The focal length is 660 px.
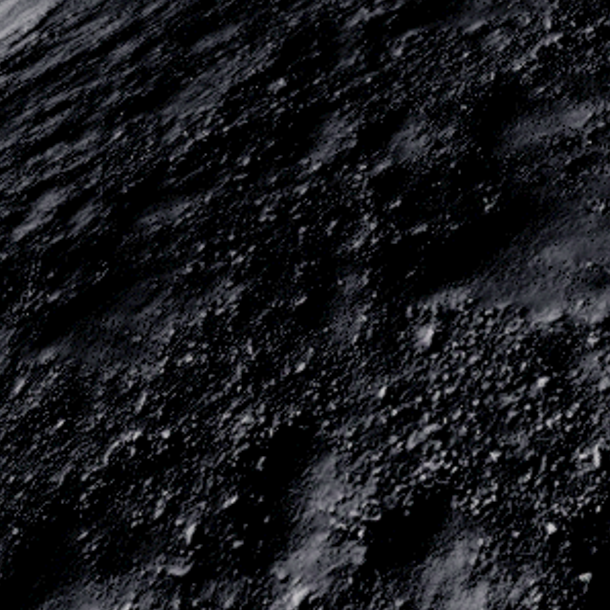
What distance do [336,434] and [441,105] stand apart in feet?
12.3

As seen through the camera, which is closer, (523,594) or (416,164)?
(523,594)

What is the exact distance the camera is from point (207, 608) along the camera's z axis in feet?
15.8

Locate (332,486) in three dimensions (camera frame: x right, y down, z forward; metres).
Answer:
(0.15, 1.24, 5.02)

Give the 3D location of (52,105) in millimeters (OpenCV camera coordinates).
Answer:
(-4498, -3534, 10746)

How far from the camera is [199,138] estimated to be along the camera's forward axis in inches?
325

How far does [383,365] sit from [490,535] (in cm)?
140

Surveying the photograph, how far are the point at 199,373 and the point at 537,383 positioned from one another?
2737 millimetres

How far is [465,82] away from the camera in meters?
7.07

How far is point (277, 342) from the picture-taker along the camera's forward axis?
19.4 ft

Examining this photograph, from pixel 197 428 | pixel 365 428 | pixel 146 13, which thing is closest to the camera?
pixel 365 428

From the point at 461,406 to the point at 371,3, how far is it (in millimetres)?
6245

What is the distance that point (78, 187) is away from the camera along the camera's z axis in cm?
859

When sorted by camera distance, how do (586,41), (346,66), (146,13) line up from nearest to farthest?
(586,41), (346,66), (146,13)

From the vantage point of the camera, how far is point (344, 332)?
5.74 m

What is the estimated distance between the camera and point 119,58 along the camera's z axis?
1099 centimetres

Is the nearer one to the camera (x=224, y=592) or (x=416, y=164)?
(x=224, y=592)

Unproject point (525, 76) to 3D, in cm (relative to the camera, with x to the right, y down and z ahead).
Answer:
(222, -237, 681)

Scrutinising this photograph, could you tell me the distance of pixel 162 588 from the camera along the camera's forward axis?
16.4ft

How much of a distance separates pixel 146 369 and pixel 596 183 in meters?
4.26

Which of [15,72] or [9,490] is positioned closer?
[9,490]

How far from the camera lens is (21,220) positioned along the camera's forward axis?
338 inches

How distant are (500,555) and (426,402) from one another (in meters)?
1.08
